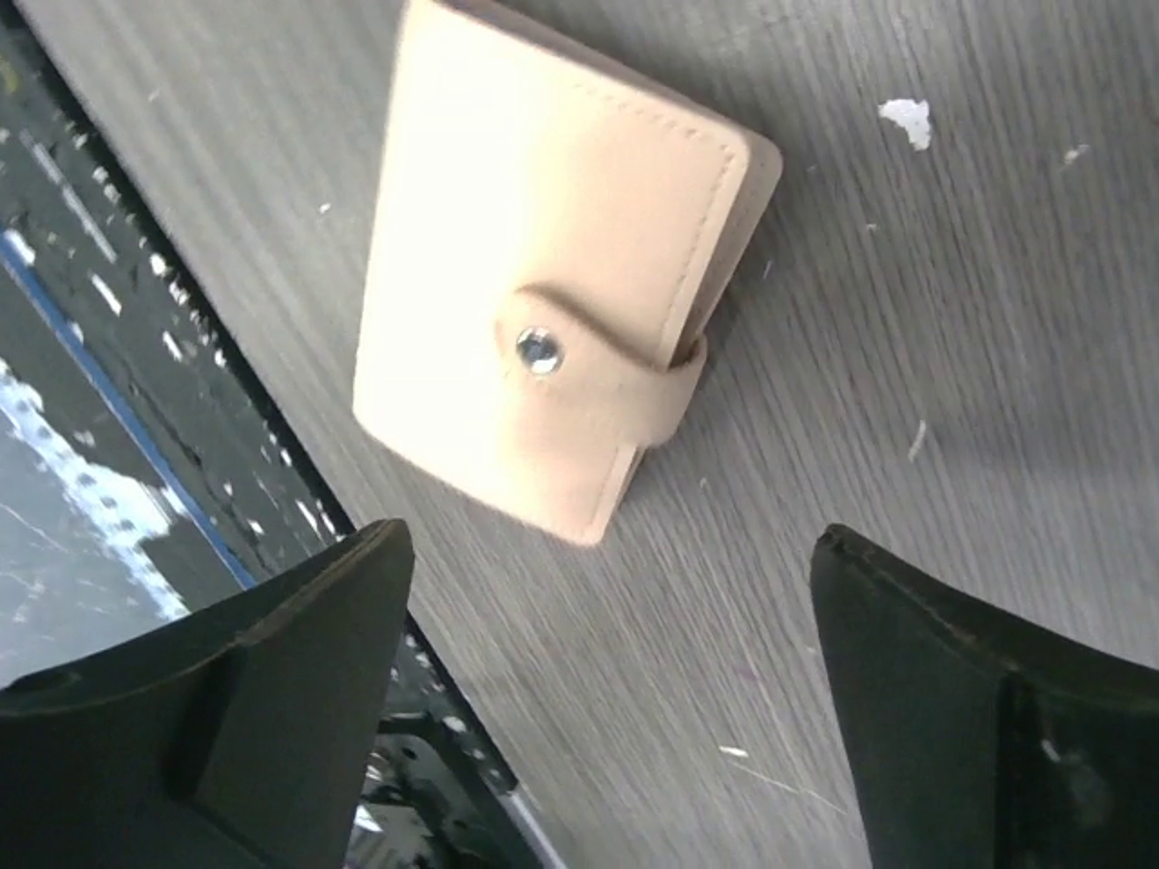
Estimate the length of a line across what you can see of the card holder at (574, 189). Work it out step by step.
Real size ~ 7.3 cm
Edge pixels: (378, 211), (703, 340)
Size in the image = sqrt((703 - 378)**2 + (340 - 211)**2) = 350 px
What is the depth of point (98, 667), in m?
0.080
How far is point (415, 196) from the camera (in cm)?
15.5
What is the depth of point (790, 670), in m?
0.215
